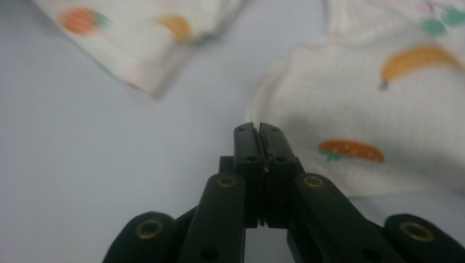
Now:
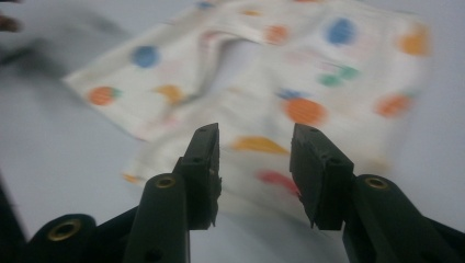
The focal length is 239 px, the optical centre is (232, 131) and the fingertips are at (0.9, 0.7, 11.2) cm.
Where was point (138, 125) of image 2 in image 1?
[130, 67]
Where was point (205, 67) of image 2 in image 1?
[232, 1]
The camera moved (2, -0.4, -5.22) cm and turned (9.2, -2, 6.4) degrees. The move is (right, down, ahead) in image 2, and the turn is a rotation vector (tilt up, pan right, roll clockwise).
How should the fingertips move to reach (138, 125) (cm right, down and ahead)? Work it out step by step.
Match in image 1: (130, 67)
Lens distortion: small
With the camera's turn undone = (130, 67) rotated by (-9.2, 2, -6.4) degrees = (138, 118)
Disparity in y = 118 - 125 = -7 px, too small to triangulate
Estimated depth ~ 21.2 cm
Right of the camera = (x - centre x) * depth / focal length = (138 - 232) * 21.2 / 239 = -8.3 cm
Down from the camera = (y - centre y) * depth / focal length = (125 - 131) * 21.2 / 239 = -0.5 cm
From the fingertips = (right, down, depth) - fingertips = (-8.3, -0.5, 21.2) - (0.9, 0.7, 11.2) = (-9.2, -1.2, 10.0) cm
If I closed now, would that point be between the fingertips? no
